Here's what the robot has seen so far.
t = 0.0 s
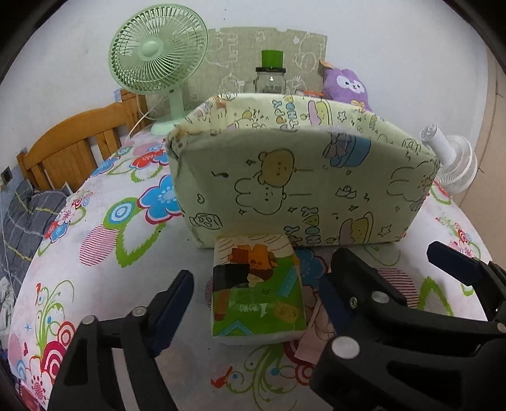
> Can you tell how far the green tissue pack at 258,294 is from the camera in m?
0.109
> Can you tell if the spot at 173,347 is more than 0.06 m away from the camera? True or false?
True.
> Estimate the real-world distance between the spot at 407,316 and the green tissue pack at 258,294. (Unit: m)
0.083
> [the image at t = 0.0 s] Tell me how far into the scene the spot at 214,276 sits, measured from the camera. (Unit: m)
0.118
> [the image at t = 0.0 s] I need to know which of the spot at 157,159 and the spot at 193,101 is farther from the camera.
spot at 193,101
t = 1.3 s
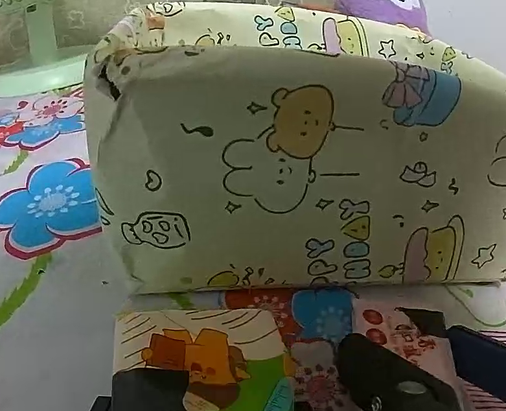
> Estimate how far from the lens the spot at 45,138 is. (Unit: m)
0.286
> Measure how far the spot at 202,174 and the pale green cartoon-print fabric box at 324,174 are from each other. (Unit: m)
0.040
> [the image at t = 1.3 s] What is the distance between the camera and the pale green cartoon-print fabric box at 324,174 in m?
0.129
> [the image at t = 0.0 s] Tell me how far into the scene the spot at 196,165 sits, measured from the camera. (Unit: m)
0.095
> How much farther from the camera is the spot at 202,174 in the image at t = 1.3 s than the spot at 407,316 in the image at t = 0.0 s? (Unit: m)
0.080
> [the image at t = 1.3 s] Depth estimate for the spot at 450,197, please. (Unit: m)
0.144
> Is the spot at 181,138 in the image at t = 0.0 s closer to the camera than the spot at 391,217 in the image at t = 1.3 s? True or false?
True.
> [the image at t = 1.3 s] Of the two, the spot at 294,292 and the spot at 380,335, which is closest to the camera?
spot at 380,335
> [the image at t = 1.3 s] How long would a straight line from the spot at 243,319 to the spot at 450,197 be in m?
0.094
